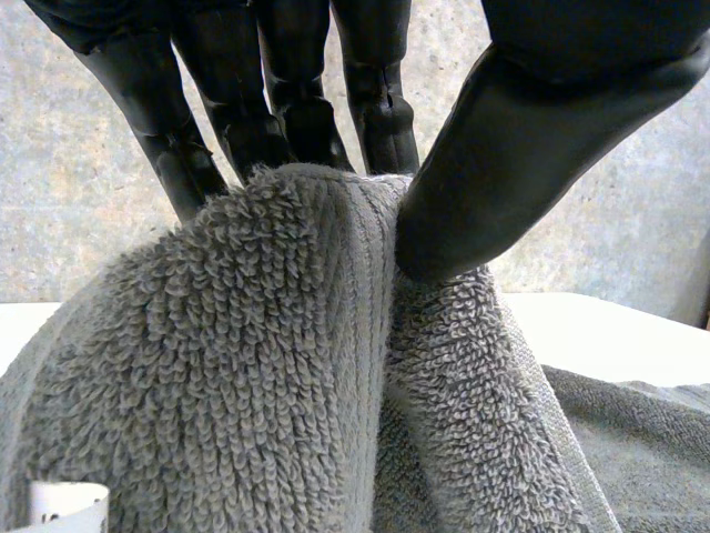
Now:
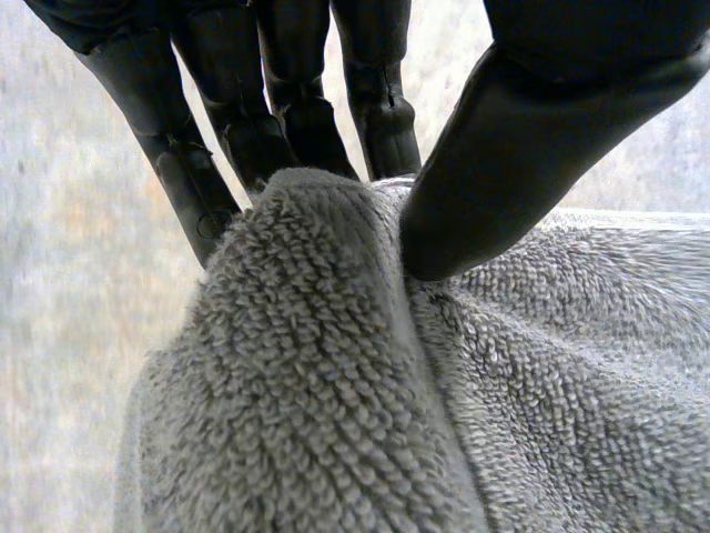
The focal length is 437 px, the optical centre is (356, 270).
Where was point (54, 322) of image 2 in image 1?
out of view
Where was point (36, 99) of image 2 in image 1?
out of view
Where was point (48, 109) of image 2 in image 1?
out of view
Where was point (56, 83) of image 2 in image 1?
out of view
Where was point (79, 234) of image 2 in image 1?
out of view
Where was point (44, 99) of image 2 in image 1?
out of view
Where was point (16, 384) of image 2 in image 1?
out of view
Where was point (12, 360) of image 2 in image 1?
out of view
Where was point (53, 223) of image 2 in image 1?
out of view
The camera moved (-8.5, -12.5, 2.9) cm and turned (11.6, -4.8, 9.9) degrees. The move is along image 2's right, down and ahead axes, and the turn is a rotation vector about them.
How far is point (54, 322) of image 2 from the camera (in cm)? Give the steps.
In image 1: out of view, so can't triangulate
Estimated depth ≈ 49.9 cm
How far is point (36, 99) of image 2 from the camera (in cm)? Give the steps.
In image 1: out of view, so can't triangulate
Estimated depth ≈ 50.2 cm
